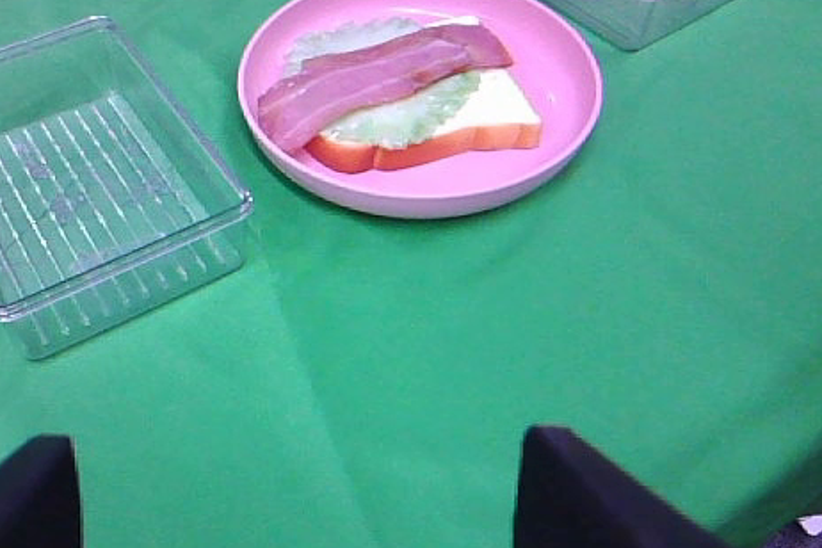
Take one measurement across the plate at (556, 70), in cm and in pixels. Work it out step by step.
Physical size ≈ 20.7 cm
Edge pixels: (239, 94), (602, 94)
Size in the image = 602 - 239 = 363 px
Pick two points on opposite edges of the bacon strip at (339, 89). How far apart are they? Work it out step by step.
Physical size ≈ 15.8 cm
Edge pixels: (258, 121), (490, 30)
Size in the image = sqrt((490 - 258)^2 + (121 - 30)^2) = 249 px
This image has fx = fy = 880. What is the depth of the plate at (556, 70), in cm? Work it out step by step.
Depth = focal length * physical size / size in the image = 880 * 20.7 / 363 = 50.2 cm
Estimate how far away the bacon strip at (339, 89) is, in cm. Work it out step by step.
Depth = focal length * physical size / size in the image = 880 * 15.8 / 249 = 55.8 cm
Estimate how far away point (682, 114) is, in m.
0.531
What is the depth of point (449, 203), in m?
0.458
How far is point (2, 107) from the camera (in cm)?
53.2
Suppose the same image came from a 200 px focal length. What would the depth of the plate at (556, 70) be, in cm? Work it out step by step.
Depth = focal length * physical size / size in the image = 200 * 20.7 / 363 = 11.4 cm
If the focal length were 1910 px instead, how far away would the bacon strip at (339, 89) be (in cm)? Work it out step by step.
Depth = focal length * physical size / size in the image = 1910 * 15.8 / 249 = 121.2 cm
